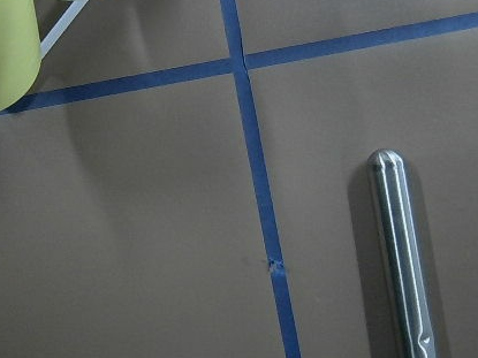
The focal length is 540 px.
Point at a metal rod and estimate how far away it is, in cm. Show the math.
Pixel: (386, 166)
Edges: (393, 290), (424, 285)
Size in the image = sqrt((424 - 393)^2 + (290 - 285)^2) = 31 px
Actual size: about 2.0 cm
Distance = focal length * actual size / size in the image = 540 * 2.0 / 31 = 34.8 cm
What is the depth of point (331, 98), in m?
0.34
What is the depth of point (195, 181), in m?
0.34
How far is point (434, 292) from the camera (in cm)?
34.7
